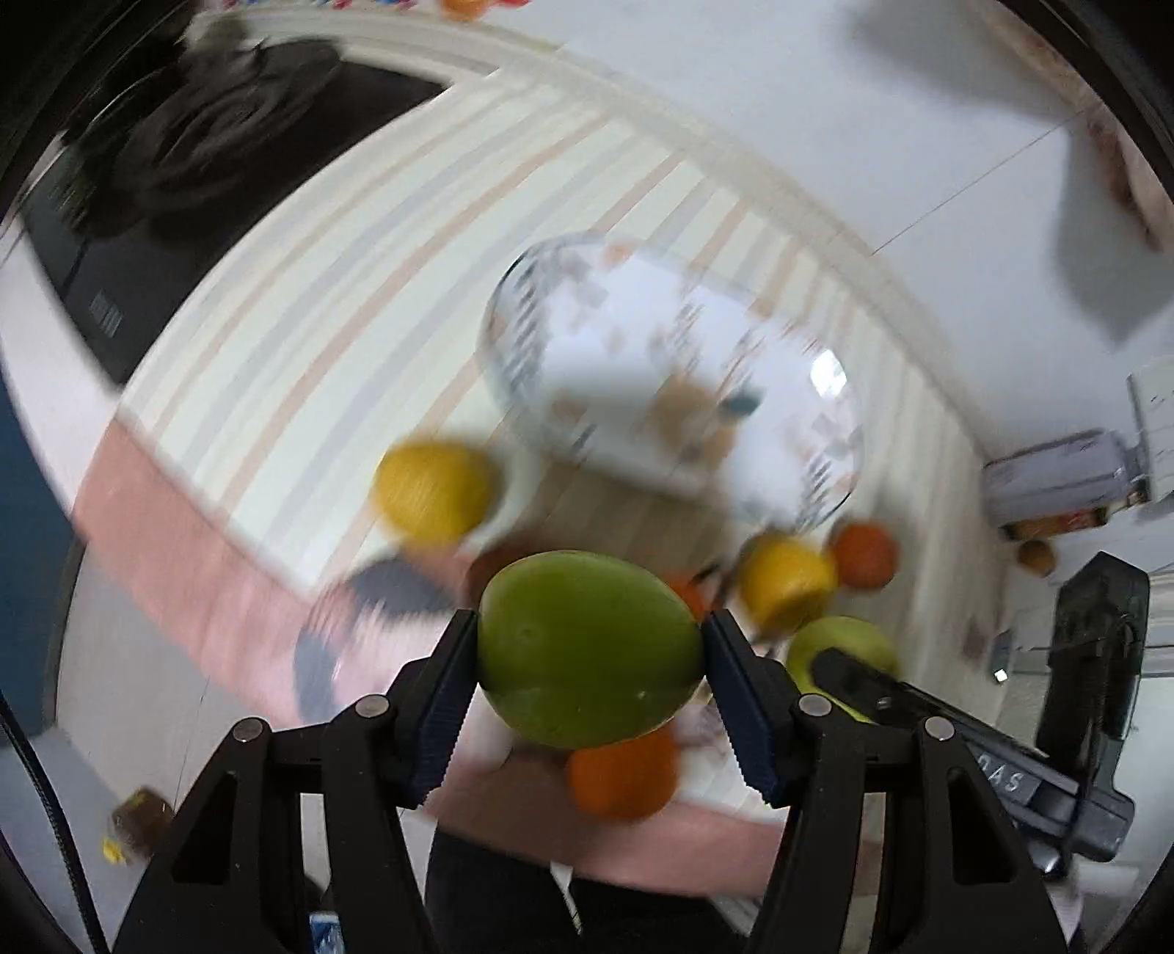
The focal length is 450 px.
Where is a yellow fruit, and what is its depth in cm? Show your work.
Pixel: (434, 492)
Edge pixels: (426, 544), (443, 441)
Apparent size = √((443 - 426)² + (544 - 441)²) = 104 px
Physical size ≈ 4.7 cm
Distance = focal length × physical size / apparent size = 450 × 4.7 / 104 = 20.3 cm
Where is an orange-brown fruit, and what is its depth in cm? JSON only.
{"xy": [625, 780], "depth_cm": 19.8}
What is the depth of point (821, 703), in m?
0.074
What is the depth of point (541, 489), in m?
0.255
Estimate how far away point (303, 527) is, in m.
0.214
